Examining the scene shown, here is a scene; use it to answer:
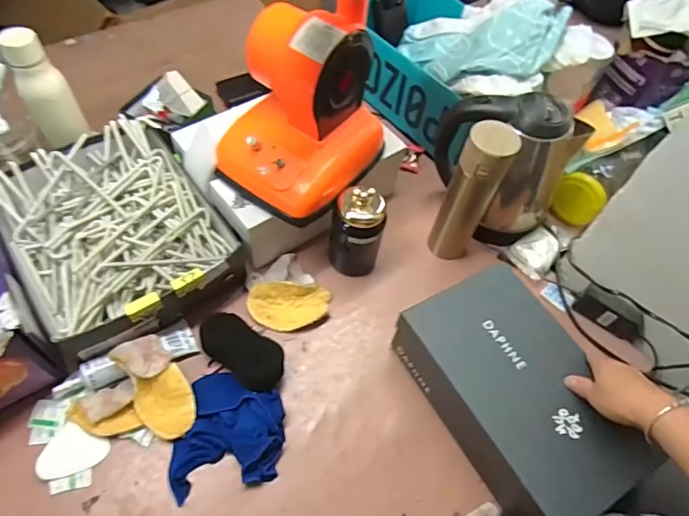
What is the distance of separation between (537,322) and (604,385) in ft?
0.40

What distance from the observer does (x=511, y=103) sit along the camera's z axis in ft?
2.22

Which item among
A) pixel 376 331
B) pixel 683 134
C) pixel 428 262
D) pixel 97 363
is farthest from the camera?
pixel 428 262

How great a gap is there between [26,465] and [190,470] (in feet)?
0.64

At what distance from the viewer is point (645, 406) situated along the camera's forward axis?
465 millimetres

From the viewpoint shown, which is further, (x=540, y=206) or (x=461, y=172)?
(x=540, y=206)

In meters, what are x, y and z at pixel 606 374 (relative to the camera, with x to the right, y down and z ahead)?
(0.280, 0.125, 0.509)

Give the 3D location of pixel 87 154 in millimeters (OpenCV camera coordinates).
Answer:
(-409, -164, 761)

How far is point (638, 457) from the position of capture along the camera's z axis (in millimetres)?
534

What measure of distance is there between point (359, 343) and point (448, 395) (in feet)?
0.51

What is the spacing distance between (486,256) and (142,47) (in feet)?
2.80

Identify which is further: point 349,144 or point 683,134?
point 349,144

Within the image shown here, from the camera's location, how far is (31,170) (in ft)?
2.35

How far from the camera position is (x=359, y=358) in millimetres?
678

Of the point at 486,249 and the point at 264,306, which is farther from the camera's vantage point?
the point at 486,249

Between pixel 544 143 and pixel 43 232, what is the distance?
0.73m

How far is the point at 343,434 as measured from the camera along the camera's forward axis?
61.9 centimetres

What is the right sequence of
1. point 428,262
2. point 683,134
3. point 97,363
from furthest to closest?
1. point 428,262
2. point 97,363
3. point 683,134

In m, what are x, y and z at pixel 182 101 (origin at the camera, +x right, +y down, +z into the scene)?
(-0.289, -0.279, 0.859)

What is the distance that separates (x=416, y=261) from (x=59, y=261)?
52.4 centimetres

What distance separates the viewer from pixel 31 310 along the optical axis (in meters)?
0.60

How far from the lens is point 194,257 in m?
0.70

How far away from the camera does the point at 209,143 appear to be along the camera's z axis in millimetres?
698
